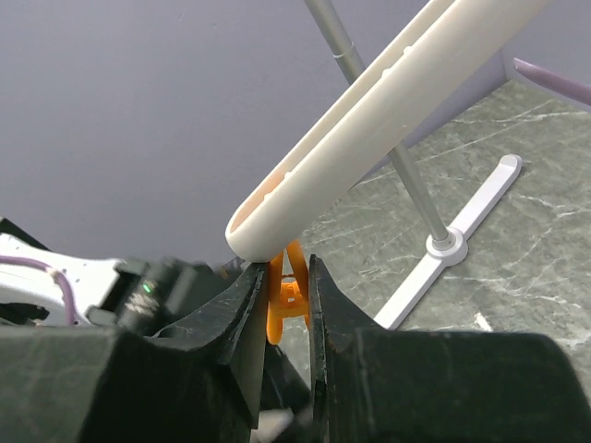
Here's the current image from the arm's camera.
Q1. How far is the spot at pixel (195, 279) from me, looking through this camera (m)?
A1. 0.259 m

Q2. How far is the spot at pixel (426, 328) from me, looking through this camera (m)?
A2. 0.520 m

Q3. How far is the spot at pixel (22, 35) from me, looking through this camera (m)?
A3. 0.539 m

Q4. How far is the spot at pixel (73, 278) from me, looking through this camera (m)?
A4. 0.337 m

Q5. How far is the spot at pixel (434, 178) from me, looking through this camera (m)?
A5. 0.681 m

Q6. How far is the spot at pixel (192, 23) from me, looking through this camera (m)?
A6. 0.573 m

